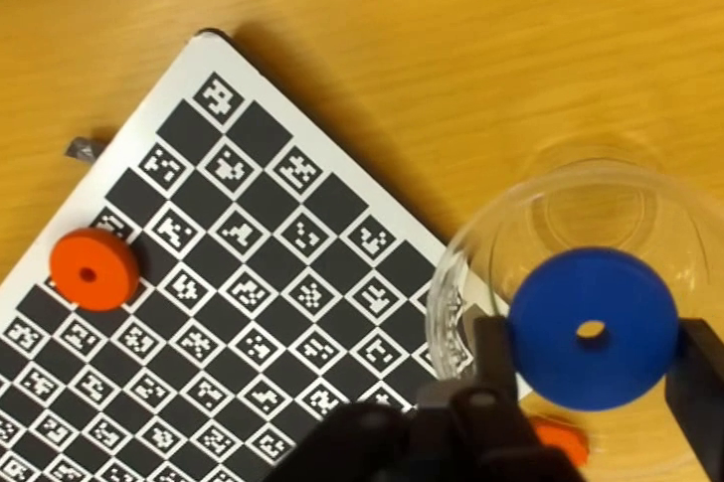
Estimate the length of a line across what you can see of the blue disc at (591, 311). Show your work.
Physical size ≈ 3.8 cm
Edges: (583, 247), (604, 408)
Apparent size = √((604 - 583)² + (408 - 247)²) = 162 px
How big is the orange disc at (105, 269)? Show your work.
Physical size ≈ 3.7 cm
Edges: (51, 269), (137, 269)
Apparent size = 137 - 51 = 86 px
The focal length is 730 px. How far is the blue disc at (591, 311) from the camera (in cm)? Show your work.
Depth = focal length · physical size / apparent size = 730 · 3.8 / 162 = 17.1 cm
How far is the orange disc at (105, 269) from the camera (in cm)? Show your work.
Depth = focal length · physical size / apparent size = 730 · 3.7 / 86 = 31.4 cm
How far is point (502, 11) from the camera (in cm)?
27.3
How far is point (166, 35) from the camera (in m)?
0.296
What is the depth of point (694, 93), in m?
0.274
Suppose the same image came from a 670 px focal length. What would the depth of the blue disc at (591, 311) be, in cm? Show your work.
Depth = focal length · physical size / apparent size = 670 · 3.8 / 162 = 15.7 cm
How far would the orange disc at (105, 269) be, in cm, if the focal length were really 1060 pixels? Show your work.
Depth = focal length · physical size / apparent size = 1060 · 3.7 / 86 = 45.6 cm
